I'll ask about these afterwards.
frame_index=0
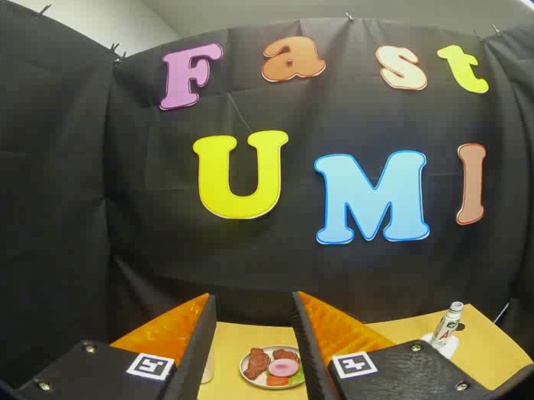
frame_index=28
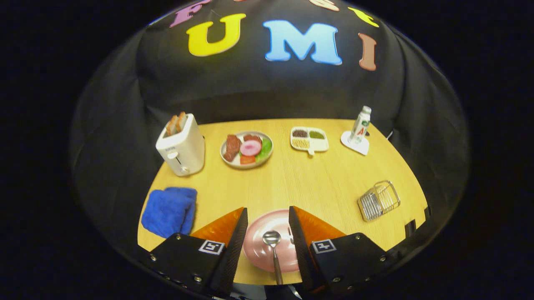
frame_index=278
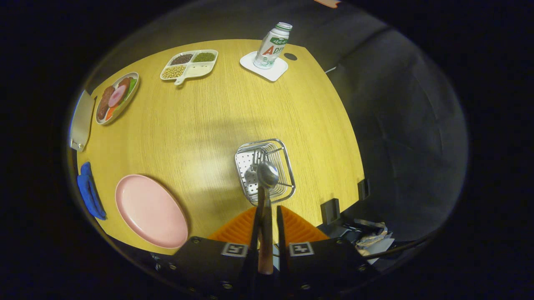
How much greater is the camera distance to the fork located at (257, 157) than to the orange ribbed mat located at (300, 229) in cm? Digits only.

19.8

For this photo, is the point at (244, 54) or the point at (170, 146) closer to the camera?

point at (170, 146)

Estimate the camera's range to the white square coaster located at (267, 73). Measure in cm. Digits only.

35.2

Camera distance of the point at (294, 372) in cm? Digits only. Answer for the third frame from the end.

50.3

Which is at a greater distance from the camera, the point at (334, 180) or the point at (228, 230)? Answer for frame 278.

point at (334, 180)

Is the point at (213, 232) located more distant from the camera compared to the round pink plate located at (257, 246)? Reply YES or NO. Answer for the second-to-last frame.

NO

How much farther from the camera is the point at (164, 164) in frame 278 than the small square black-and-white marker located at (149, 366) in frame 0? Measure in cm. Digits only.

17.3

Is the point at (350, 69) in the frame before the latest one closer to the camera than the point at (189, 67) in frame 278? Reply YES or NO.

NO

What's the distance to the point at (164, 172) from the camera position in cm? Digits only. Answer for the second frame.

46.2

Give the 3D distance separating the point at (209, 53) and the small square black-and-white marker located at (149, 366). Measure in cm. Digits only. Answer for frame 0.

106.9

